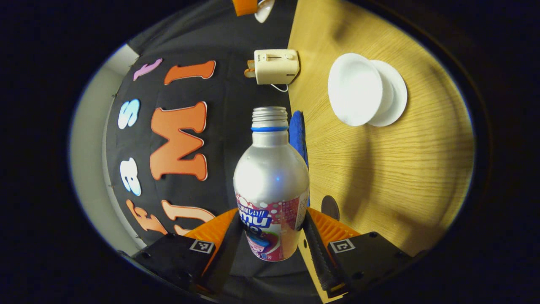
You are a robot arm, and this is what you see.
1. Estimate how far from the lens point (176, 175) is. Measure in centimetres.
48.3 centimetres
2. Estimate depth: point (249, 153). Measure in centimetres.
10.0 centimetres
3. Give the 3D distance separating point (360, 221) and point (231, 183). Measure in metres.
0.470 metres
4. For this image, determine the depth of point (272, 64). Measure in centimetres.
35.2 centimetres
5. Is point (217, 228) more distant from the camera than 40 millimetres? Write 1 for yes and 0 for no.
1
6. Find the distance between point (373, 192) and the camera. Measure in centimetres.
13.8 centimetres
